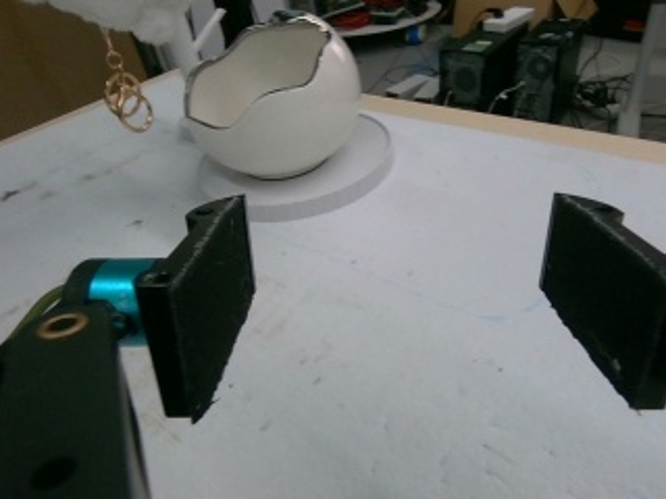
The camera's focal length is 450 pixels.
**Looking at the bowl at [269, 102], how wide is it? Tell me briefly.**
Just about 4.9 in.

